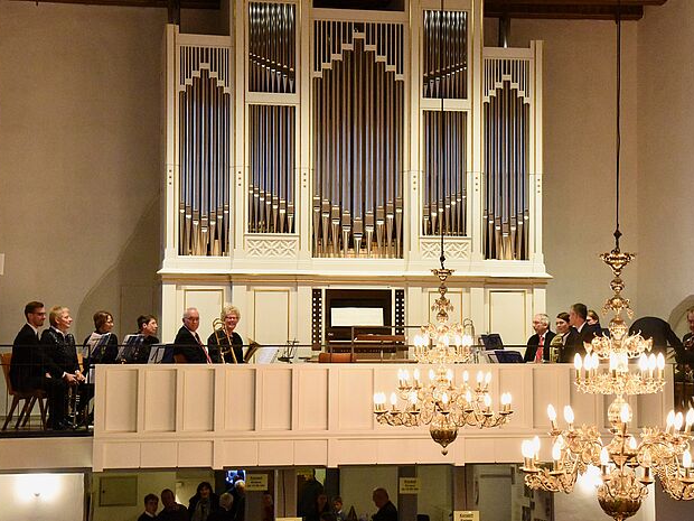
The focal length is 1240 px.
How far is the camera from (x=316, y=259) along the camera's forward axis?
16.5 metres

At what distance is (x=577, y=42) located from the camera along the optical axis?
19.0 m

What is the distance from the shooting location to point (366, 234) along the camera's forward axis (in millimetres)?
16720

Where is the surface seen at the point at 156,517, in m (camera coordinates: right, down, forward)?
(-2.39, 3.21, 15.57)

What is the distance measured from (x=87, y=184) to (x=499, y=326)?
635 centimetres

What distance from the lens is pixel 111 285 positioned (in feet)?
59.5

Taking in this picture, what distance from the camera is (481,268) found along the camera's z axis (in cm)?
1663

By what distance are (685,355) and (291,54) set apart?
666 centimetres

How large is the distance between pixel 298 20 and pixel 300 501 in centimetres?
643

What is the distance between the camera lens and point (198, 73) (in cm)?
1675

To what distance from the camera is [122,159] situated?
18.2m

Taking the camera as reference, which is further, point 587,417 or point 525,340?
point 525,340

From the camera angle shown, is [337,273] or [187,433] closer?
[187,433]

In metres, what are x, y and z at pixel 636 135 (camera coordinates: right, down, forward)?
(4.49, -1.95, 19.05)

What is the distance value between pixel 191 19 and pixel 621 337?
11627mm

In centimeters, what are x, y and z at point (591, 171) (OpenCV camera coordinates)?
(377, -136, 1894)

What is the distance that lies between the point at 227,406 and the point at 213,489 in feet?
8.14

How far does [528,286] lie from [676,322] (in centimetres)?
256

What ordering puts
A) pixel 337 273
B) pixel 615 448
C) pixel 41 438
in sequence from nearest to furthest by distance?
pixel 615 448 < pixel 41 438 < pixel 337 273

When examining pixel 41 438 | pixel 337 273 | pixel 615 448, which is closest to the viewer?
pixel 615 448

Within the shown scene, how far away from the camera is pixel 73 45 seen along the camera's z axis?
59.6ft

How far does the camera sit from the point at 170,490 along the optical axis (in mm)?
15895

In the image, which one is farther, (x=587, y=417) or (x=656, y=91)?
(x=656, y=91)
